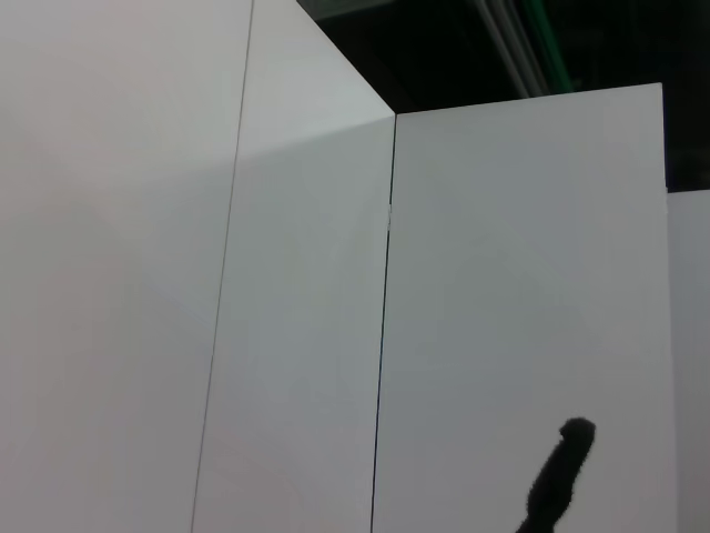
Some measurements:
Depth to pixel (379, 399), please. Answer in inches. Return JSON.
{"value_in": 39.7}
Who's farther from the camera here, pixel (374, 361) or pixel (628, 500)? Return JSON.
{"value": "pixel (374, 361)"}
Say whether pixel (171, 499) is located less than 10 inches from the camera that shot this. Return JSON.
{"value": false}
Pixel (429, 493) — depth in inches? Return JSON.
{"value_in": 37.1}
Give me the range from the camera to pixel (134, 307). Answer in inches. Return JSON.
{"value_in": 22.5}
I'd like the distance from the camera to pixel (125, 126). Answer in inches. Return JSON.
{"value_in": 22.6}
